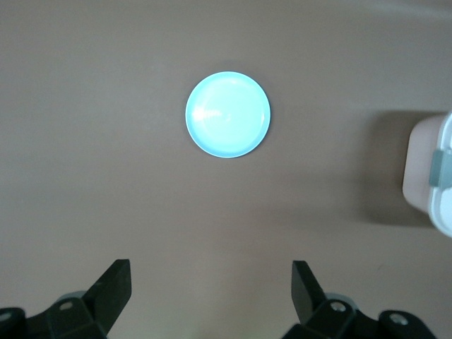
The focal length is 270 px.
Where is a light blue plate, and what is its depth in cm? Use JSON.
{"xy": [228, 106], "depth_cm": 60.7}
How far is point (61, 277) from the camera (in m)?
0.691
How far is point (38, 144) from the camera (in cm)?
65.0
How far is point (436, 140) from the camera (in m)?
0.471
